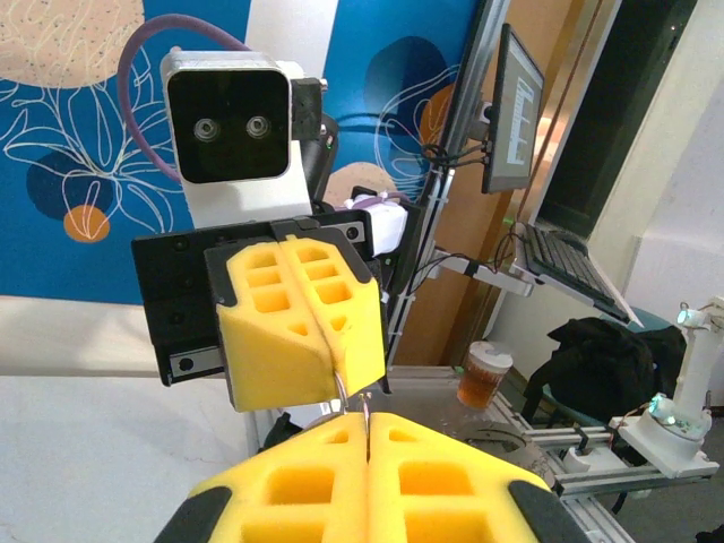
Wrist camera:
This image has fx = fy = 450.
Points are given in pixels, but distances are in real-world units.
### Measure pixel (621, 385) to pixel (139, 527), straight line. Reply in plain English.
Approximately 63.4 inches.

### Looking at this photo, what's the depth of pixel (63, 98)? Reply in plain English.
Estimated at 23.9 inches.

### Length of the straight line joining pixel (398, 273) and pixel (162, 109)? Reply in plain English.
Around 16.7 inches, point to point.

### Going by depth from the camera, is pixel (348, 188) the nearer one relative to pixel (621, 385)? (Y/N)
Y

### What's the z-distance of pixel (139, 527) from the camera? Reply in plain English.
The camera is 21.0 inches from pixel (139, 527).

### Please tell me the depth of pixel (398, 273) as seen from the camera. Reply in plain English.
It's roughly 21.7 inches from the lens.

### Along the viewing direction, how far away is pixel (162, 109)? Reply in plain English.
Roughly 25.5 inches.

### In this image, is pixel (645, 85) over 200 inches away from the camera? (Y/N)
N

